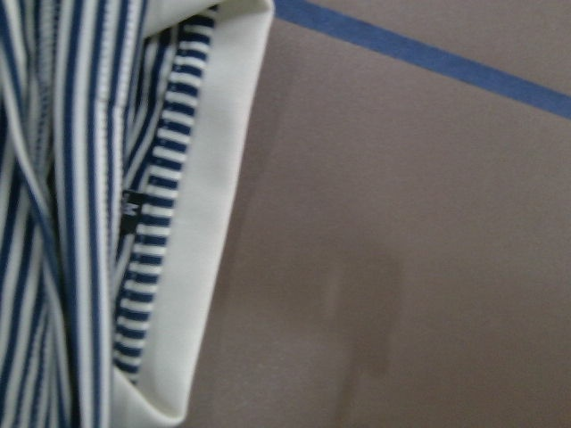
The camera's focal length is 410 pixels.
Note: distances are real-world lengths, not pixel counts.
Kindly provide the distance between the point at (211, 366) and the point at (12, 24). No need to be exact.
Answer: 5 inches
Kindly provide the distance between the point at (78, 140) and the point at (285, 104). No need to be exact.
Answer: 3 inches
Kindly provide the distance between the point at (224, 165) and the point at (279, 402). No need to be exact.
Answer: 4 inches
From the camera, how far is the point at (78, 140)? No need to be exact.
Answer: 5 inches
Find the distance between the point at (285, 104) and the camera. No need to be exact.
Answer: 6 inches
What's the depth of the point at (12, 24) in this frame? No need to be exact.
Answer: 5 inches
